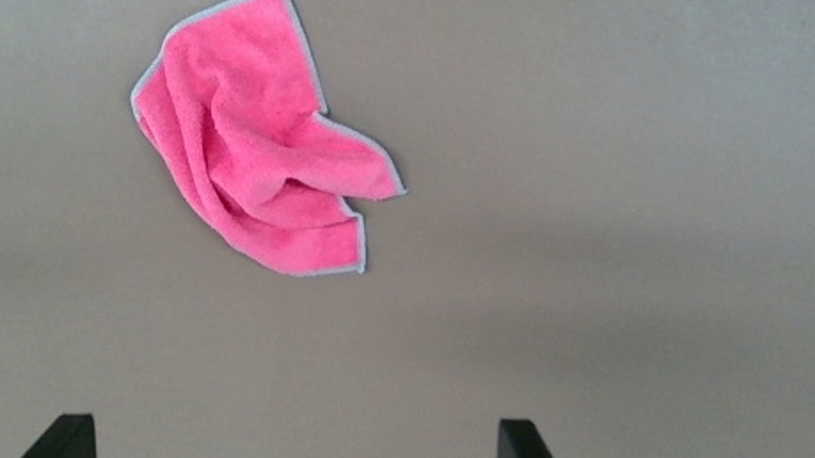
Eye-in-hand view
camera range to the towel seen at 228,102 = 53.7cm
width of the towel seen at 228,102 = 13.1cm
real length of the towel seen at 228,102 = 23.7cm
